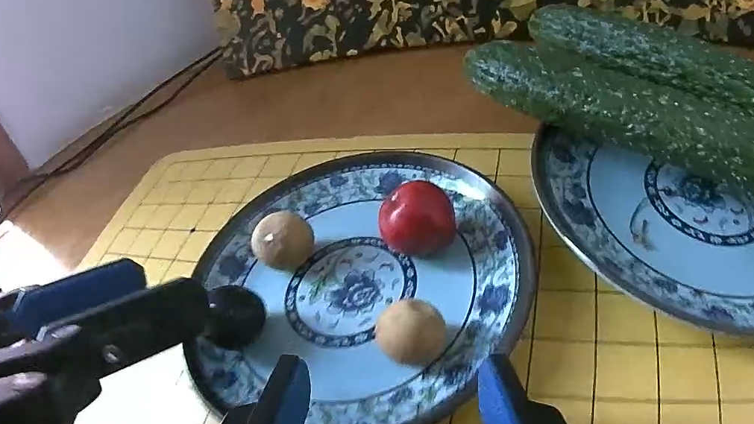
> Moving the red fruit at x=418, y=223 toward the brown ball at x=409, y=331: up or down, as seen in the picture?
down
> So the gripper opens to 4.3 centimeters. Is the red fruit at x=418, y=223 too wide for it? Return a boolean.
false
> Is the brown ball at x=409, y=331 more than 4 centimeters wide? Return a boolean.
false
